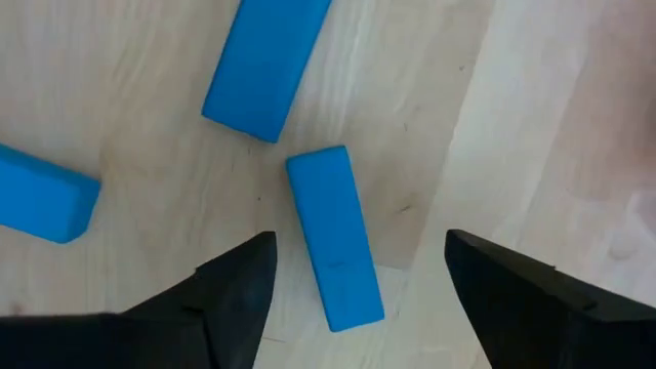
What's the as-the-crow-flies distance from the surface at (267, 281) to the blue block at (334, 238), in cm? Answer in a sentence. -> Measured in 3D, the distance from the surface at (267, 281) to the blue block at (334, 238) is 4.3 cm.
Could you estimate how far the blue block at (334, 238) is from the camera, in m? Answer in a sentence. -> The estimated depth of the blue block at (334, 238) from the camera is 0.129 m.
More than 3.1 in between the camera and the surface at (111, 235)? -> yes
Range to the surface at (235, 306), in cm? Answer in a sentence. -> Measured from the camera, the surface at (235, 306) is 6.8 cm away.
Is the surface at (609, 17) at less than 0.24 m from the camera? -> yes
